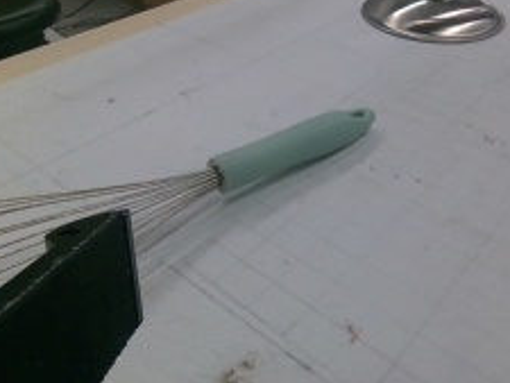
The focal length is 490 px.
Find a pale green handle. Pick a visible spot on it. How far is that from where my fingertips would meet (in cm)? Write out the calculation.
Where the fingertips would meet: pixel (366, 236), depth ≈ 11.4 cm
Pale green handle: pixel (336, 130), depth ≈ 32.0 cm
Forward = object depth − fingertip depth = 32.0 − 11.4 = 20.6 cm
Right of the fingertips ≈ -0.2 cm
Down from the fingertips ≈ -5.5 cm
Distance = √(forward² + right² + down²) = √(20.6² + (-0.2)² + (-5.5)²) = 21.3 cm
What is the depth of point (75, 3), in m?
2.29
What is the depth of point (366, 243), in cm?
26.8
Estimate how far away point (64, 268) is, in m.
0.07
